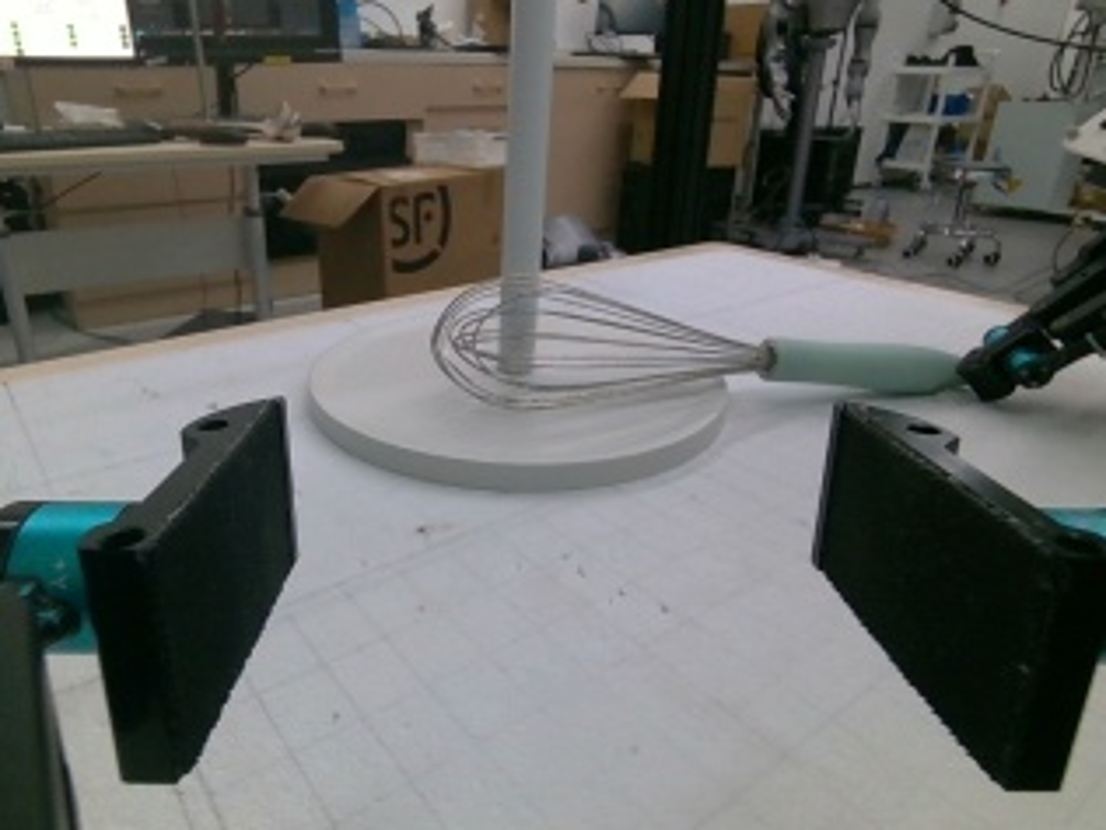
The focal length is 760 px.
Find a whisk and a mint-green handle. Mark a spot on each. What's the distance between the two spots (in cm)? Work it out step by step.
Whisk: at (614, 351), depth ~ 41.9 cm
Mint-green handle: at (901, 369), depth ~ 39.0 cm
Difference in the image plane ~ 14.4 cm
Depth difference = 41.9 - 39.0 = 2.9 cm
Straight-line distance = sqrt(difference in the image plane**2 + depth difference**2) = sqrt(14.4**2 + 2.9**2) = 14.7 cm
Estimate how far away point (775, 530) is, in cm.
27.9
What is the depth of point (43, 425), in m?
0.349
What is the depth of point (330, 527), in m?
0.277
